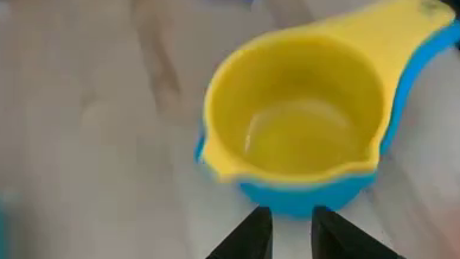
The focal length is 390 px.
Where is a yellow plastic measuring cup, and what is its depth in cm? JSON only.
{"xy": [306, 95], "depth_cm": 21.4}
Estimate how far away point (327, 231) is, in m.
0.087
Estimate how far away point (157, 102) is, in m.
0.250
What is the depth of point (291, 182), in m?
0.151
